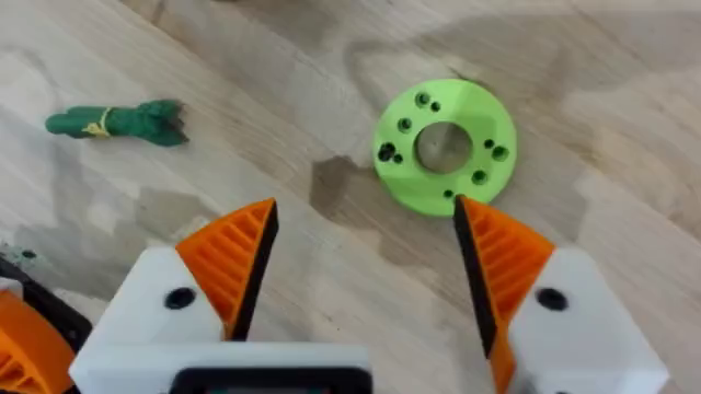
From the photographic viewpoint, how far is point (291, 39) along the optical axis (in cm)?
27.5

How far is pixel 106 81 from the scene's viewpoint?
31.5cm

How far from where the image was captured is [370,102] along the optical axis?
27.5 centimetres

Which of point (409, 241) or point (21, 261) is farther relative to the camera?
point (21, 261)

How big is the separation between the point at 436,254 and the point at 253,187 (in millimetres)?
149

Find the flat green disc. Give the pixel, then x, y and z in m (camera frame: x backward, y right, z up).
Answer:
(444, 146), at (-0.271, 0.060, 0.031)

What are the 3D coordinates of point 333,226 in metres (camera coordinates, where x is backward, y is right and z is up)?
(-0.308, -0.017, -0.027)

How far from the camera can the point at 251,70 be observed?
0.942 ft

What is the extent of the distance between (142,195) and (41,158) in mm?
102

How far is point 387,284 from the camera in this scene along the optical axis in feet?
1.023

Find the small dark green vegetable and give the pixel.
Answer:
(115,120)

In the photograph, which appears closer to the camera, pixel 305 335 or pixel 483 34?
pixel 483 34

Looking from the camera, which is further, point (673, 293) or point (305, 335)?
point (305, 335)

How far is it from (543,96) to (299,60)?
16.2 centimetres

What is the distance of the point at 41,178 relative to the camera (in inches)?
14.07

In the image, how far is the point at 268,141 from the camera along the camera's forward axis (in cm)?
29.9

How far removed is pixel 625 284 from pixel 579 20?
17.6 cm

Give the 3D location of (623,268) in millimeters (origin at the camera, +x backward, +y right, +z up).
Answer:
(-270, 181, -52)

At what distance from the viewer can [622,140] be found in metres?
0.249
